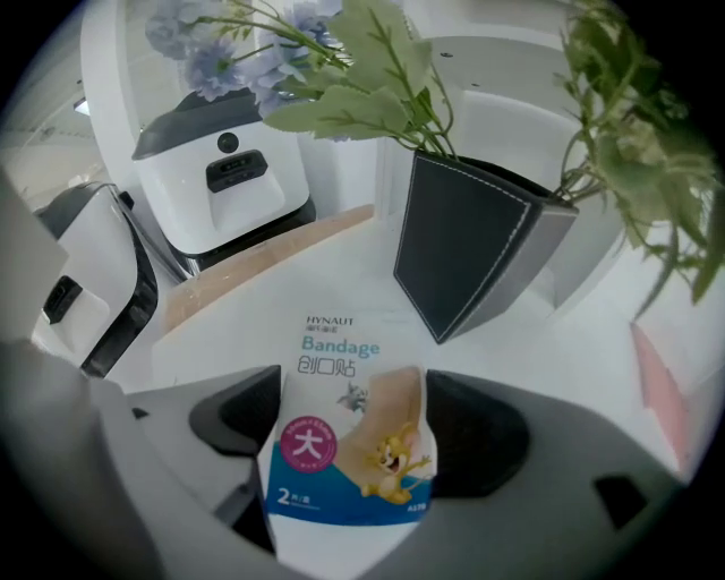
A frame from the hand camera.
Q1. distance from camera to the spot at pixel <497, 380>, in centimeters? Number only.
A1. 10.7

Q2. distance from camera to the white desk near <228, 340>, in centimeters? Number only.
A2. 13.8

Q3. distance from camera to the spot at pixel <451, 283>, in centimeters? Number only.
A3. 9.6

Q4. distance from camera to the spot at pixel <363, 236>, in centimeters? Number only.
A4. 23.6

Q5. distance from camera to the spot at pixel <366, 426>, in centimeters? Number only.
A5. 7.3

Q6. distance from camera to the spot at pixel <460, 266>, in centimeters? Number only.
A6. 8.6

